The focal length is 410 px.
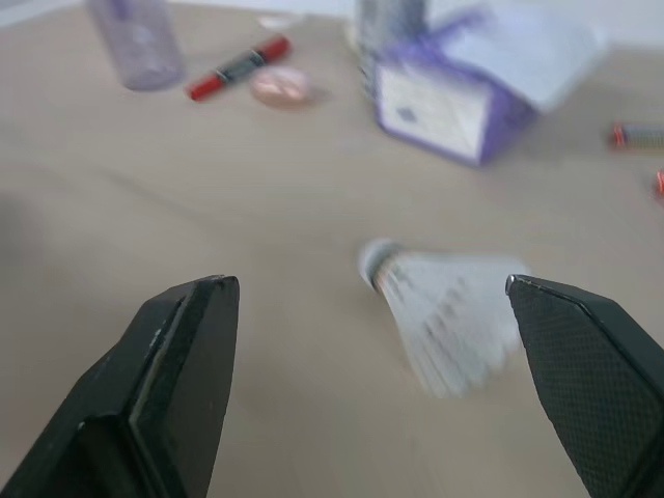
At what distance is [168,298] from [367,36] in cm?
33.8

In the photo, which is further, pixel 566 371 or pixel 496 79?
pixel 496 79

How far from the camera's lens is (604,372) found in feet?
0.218

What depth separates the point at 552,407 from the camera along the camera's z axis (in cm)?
8.3

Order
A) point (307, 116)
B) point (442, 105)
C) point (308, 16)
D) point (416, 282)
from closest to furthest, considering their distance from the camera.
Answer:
point (416, 282), point (442, 105), point (307, 116), point (308, 16)

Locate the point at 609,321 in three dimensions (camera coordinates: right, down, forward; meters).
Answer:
(0.048, 0.013, 0.070)

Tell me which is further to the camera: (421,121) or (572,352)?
(421,121)

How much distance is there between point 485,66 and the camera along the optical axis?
27.1 centimetres

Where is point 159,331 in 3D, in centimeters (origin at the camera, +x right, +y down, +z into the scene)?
(-2.8, 1.4, 6.6)

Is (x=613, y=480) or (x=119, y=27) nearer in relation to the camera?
(x=613, y=480)

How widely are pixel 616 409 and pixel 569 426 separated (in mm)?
15

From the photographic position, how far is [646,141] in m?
0.306

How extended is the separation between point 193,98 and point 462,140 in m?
0.263

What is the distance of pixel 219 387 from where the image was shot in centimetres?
8.0

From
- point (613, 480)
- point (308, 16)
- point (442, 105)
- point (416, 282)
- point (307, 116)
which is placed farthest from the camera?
point (308, 16)

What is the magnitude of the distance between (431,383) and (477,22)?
0.935 feet

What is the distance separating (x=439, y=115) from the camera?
0.301 metres

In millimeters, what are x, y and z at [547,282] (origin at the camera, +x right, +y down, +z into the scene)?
(49, 8, 91)

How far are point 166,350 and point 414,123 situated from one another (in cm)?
29.4

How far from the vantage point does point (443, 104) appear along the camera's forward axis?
0.294 meters

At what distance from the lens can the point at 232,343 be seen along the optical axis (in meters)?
0.093

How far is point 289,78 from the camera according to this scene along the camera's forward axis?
0.381 meters
